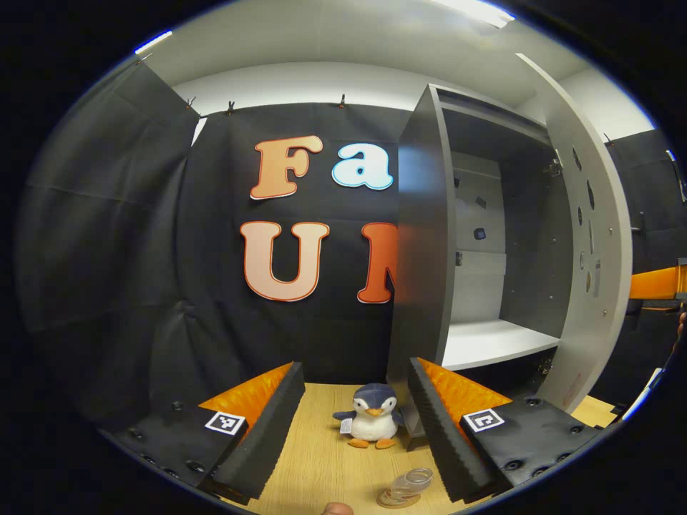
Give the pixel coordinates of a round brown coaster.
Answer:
(397, 501)

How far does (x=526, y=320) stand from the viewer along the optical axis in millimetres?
455

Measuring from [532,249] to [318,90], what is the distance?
3.925 ft

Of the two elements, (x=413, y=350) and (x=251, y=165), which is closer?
(x=413, y=350)

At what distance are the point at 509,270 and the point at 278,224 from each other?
776 mm

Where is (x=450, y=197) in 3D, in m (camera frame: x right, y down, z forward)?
(0.164, -0.107, 0.314)

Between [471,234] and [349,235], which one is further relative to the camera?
[349,235]

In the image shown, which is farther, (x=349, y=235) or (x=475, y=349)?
(x=349, y=235)

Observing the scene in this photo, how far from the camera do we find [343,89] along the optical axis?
2.791 ft

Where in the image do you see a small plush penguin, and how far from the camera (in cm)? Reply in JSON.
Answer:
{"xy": [372, 422], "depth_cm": 39.5}

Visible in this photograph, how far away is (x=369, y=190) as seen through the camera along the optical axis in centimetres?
77.6

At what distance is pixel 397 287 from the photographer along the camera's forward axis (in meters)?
0.63

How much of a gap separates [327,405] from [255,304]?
1.547 feet

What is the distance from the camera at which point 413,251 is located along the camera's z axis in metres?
0.49

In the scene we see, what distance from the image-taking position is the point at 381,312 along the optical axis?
72.3 cm

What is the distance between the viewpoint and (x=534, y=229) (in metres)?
0.46

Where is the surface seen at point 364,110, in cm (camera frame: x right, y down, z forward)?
(8.8, -75.8, 83.4)

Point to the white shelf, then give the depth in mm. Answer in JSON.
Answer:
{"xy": [494, 342], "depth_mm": 389}

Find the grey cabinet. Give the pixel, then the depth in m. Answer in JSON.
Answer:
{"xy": [426, 236], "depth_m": 0.415}

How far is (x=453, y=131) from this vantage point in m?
0.47

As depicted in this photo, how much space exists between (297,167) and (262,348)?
2.589 ft
